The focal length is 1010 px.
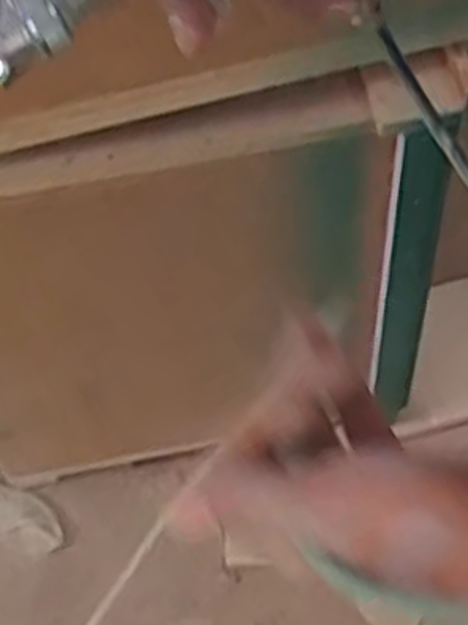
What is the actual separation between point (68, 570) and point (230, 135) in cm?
74.9

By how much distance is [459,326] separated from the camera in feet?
5.15

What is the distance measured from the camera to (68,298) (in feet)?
3.68

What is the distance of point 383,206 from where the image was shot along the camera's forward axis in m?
1.09

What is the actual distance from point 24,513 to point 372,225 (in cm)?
70.8

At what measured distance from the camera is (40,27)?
318 millimetres

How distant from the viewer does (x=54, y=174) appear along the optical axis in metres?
0.97

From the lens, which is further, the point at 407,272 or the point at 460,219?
the point at 460,219

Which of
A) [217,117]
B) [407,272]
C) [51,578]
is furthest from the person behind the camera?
[51,578]

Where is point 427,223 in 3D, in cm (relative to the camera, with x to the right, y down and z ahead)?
(21.6, -9.8, 113.8)

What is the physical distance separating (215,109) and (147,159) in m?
0.08

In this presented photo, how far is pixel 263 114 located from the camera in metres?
0.97

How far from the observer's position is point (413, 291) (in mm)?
1225

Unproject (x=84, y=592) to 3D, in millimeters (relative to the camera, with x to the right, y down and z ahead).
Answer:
(-212, 396, 1418)

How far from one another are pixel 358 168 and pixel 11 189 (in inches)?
13.34

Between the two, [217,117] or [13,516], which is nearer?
[217,117]

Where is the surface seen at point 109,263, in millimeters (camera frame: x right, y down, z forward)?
(-130, -50, 1091)

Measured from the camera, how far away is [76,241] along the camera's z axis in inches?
41.36

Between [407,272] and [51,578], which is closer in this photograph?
[407,272]

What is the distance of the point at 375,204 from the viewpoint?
1.09 m

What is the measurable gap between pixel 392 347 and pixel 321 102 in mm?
401

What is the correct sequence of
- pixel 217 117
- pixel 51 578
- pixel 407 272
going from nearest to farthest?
1. pixel 217 117
2. pixel 407 272
3. pixel 51 578
